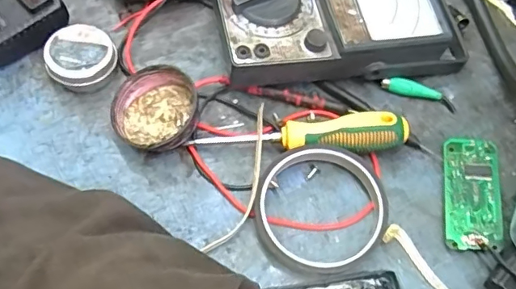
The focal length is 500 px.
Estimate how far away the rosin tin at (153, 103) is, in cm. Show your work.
Edge pixels: (110, 110), (198, 110)
True size ≈ 6.4 cm
Apparent size = 198 − 110 = 88 px
Distance from the camera = focal length × true size / apparent size = 500 × 6.4 / 88 = 36.4 cm
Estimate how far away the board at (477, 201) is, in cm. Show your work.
Edge pixels: (471, 138), (474, 250)
True size ≈ 8.0 cm
Apparent size = √((474 − 471)² + (250 − 138)²) = 112 px
Distance from the camera = focal length × true size / apparent size = 500 × 8.0 / 112 = 35.7 cm
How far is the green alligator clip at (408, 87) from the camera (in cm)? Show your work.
Edge pixels: (381, 81), (442, 96)
True size ≈ 4.9 cm
Apparent size = √((442 − 381)² + (96 − 81)²) = 63 px
Distance from the camera = focal length × true size / apparent size = 500 × 4.9 / 63 = 38.9 cm
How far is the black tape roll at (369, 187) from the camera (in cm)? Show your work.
Edge pixels: (254, 210), (388, 210)
True size ≈ 9.1 cm
Apparent size = 388 − 254 = 134 px
Distance from the camera = focal length × true size / apparent size = 500 × 9.1 / 134 = 34.0 cm
